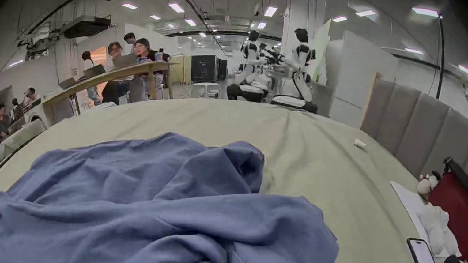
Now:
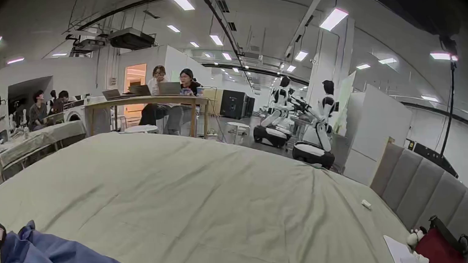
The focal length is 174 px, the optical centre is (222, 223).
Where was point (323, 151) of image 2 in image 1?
[304, 101]
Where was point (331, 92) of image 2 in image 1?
[305, 40]
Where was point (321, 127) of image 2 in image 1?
[298, 77]
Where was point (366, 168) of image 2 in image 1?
[352, 115]
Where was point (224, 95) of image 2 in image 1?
[194, 61]
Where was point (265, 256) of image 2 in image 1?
hidden
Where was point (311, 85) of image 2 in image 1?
[284, 40]
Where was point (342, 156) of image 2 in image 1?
[325, 106]
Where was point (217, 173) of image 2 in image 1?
[152, 127]
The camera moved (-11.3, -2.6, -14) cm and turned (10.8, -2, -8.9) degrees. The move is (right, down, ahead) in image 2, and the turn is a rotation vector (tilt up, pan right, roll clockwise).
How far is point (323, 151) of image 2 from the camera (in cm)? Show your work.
Same point in image 1: (304, 101)
Lens distortion: too large to triangulate
Depth ≈ 237.5 cm
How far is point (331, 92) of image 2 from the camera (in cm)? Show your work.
Same point in image 1: (305, 40)
Lens distortion: too large to triangulate
Depth ≈ 187.3 cm
